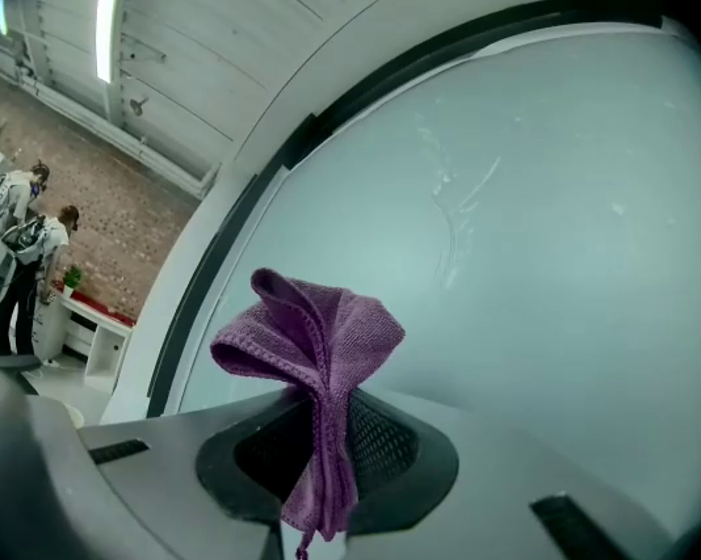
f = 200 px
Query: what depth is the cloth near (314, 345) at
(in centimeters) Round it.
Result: 9cm from the camera.
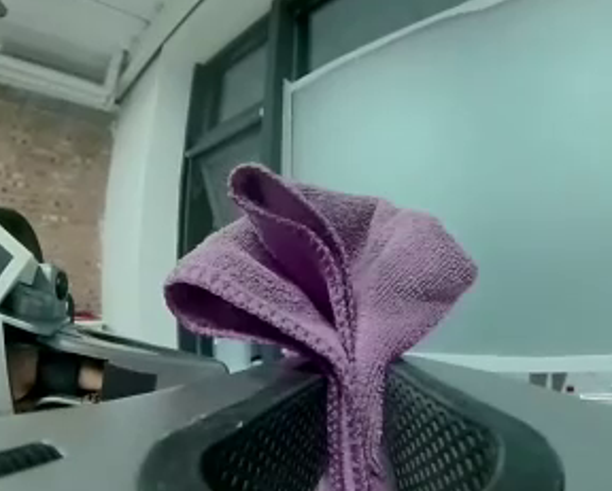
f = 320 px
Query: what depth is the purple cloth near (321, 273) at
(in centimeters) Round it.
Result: 10cm from the camera.
